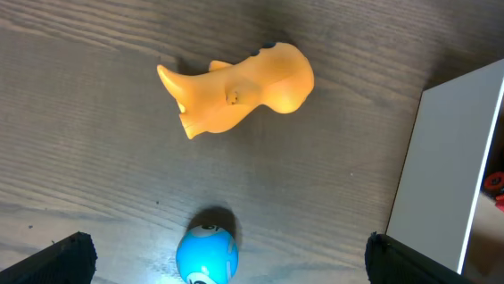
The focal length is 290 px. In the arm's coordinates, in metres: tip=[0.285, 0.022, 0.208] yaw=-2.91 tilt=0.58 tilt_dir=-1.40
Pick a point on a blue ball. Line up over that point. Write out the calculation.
Blue ball: pixel (208, 250)
Spot straight below the gripper: (218, 202)
Offset right in the picture ~ -0.009 m
Offset up in the picture ~ -0.038 m
Picture right, in the arm's axes = (cos(yaw), sin(yaw)) = (cos(-2.91), sin(-2.91)) = (-0.973, -0.230)
Picture up, in the arm's axes = (-sin(yaw), cos(yaw)) = (0.230, -0.973)
Move = offset right * picture right + offset up * picture up = -0.009 * (-0.973, -0.230) + (-0.038) * (0.230, -0.973) = (0.000, 0.039) m
Goal = tip + move = (0.285, 0.022) + (0.000, 0.039) = (0.285, 0.061) m
Distance to move = sqrt(0.000**2 + 0.039**2) = 0.039 m
Lined up to begin with (within 0.02 m)? 0.039 >= 0.02, so no
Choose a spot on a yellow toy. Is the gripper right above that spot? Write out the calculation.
Yellow toy: pixel (218, 96)
Spot straight below the gripper: (218, 202)
Offset right in the picture ~ -0.002 m
Offset up in the picture ~ 0.098 m
Picture right, in the arm's axes = (cos(yaw), sin(yaw)) = (cos(-2.91), sin(-2.91)) = (-0.973, -0.230)
Picture up, in the arm's axes = (-sin(yaw), cos(yaw)) = (0.230, -0.973)
Move = offset right * picture right + offset up * picture up = -0.002 * (-0.973, -0.230) + 0.098 * (0.230, -0.973) = (0.024, -0.095) m
Goal = tip + move = (0.285, 0.022) + (0.024, -0.095) = (0.309, -0.073) m
Distance to move = sqrt(0.024**2 + (-0.095)**2) = 0.098 m
Lined up (within 0.02 m)? 0.098 >= 0.02, so no
